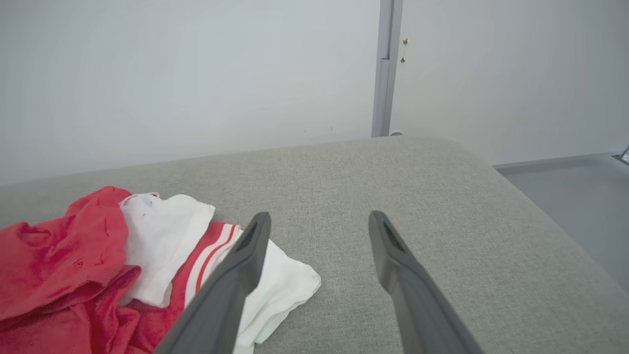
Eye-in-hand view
Input: Find the distance between the garment at 148,256 and the camera. [cm] No need to be exact.
Output: 21 centimetres
Input: How far from the camera would you say the point at 88,133 is? [cm] No need to be exact.
Output: 52 centimetres
Input: What's the 3D distance the point at 154,158 to the point at 543,196? [cm] No need to be exact.
Output: 121 centimetres
Input: Tell me how far into the scene the point at 543,196 sits, measured from the camera. [cm] No need to be exact.
Output: 82 centimetres
Input: Distance of the point at 385,194 from the lens? [cm] No need to be exact.
Output: 30 centimetres
Input: distance camera the point at 94,66
[cm] No need to be exact.
Output: 45 centimetres
Input: What is the depth value of the point at 154,158? [cm] No need to be exact.
Output: 58 centimetres
